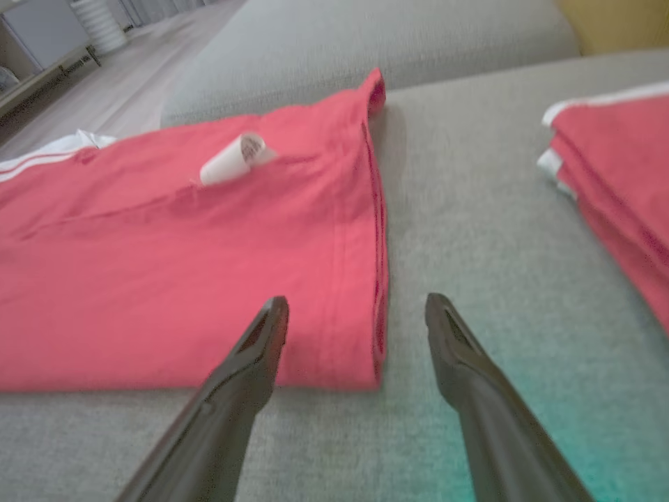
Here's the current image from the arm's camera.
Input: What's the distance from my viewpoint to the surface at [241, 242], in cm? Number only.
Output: 15.4
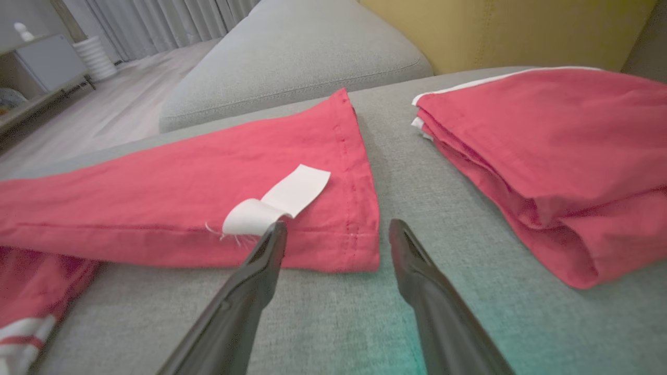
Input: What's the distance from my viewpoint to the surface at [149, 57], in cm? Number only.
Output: 289.0
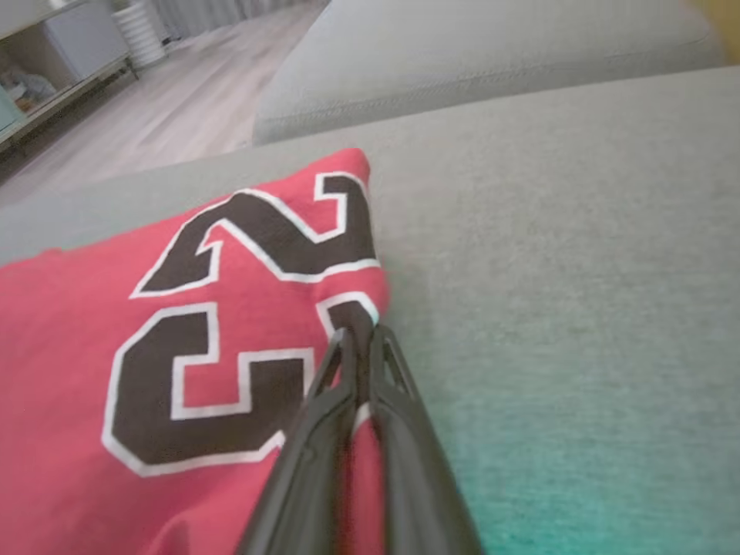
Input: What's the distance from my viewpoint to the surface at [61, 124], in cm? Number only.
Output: 223.7
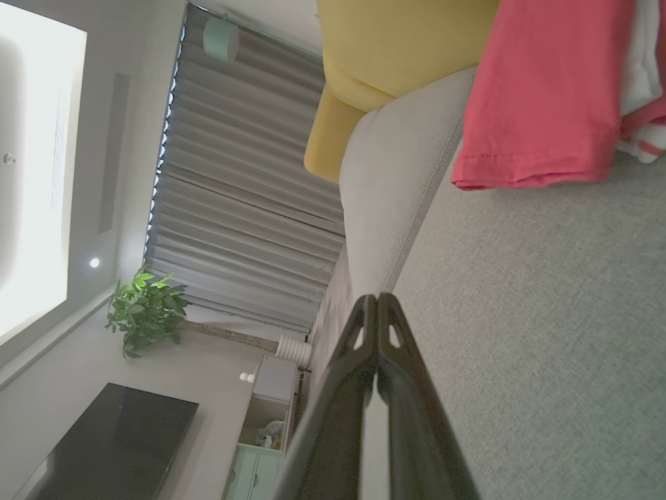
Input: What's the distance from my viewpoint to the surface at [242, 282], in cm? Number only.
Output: 412.6
